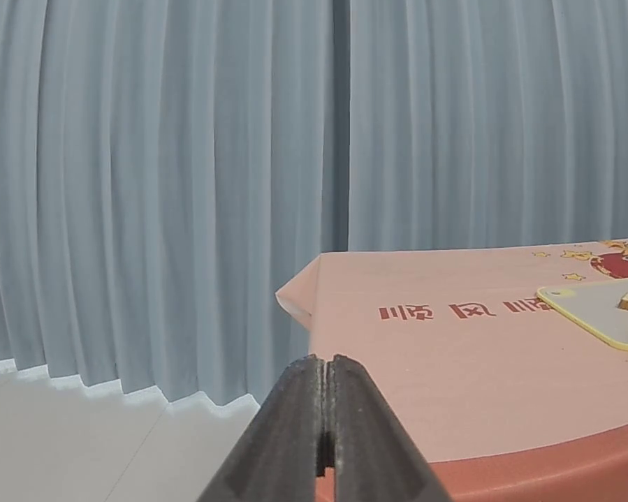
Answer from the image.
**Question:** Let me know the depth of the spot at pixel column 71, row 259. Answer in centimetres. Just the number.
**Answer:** 129.4

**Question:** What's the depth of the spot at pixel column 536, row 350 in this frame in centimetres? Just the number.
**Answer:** 33.7

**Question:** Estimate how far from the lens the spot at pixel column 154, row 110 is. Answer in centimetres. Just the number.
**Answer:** 115.2

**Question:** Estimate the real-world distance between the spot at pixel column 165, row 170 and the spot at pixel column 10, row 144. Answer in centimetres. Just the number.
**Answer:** 75.7

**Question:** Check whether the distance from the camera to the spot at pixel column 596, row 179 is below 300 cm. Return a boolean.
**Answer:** True

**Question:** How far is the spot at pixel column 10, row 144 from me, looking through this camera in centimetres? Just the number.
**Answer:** 119.6

